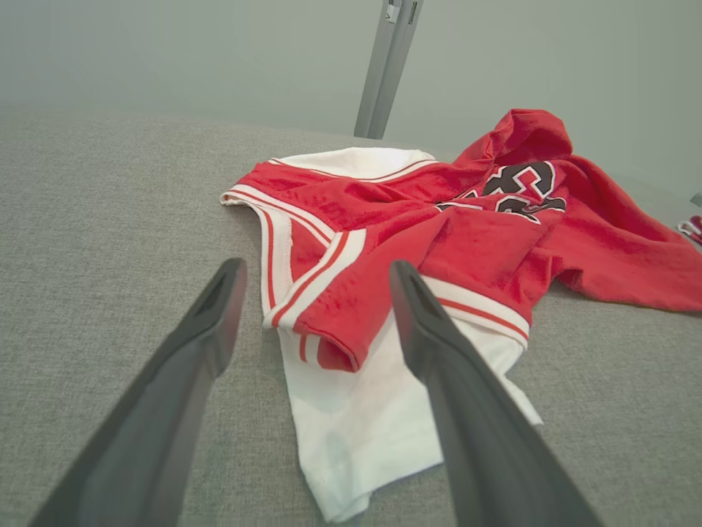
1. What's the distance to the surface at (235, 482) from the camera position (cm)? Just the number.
14.2
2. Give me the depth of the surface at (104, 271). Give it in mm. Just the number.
189
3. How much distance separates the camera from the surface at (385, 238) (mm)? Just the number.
204
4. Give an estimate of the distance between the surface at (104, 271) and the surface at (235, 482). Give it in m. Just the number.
0.135
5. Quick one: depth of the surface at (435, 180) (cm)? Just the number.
31.0
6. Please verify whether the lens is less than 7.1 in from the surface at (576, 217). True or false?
False.
